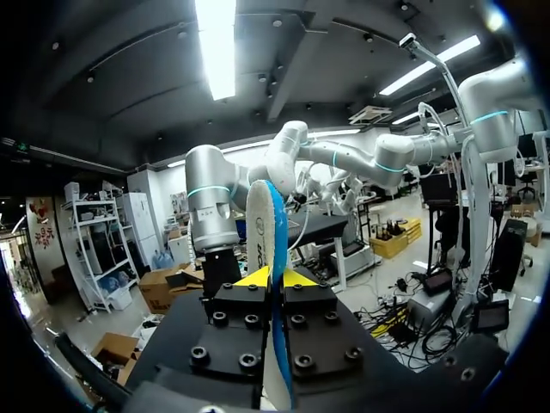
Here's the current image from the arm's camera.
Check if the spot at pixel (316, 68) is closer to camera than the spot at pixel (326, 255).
no
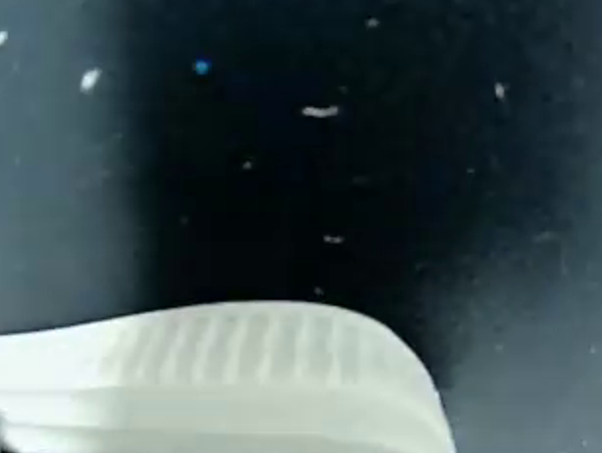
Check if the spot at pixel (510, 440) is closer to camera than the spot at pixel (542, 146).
no
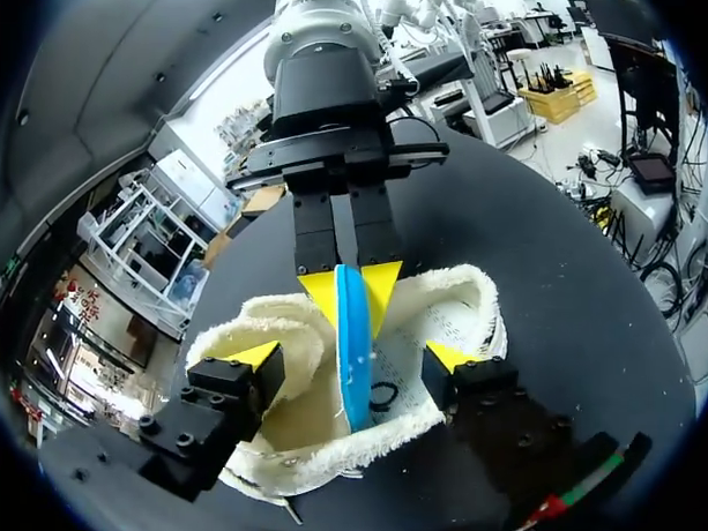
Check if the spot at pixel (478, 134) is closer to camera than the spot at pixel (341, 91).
no
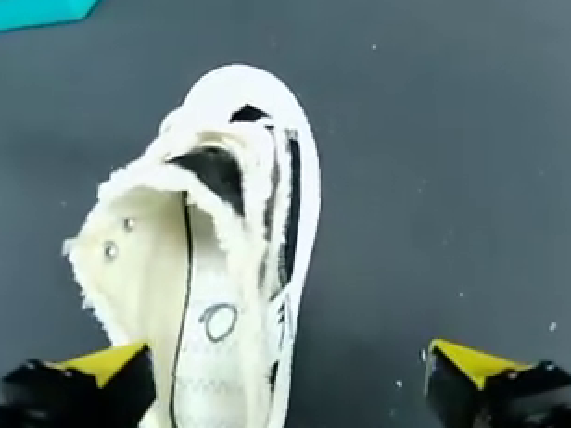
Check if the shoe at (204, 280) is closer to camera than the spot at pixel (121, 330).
no
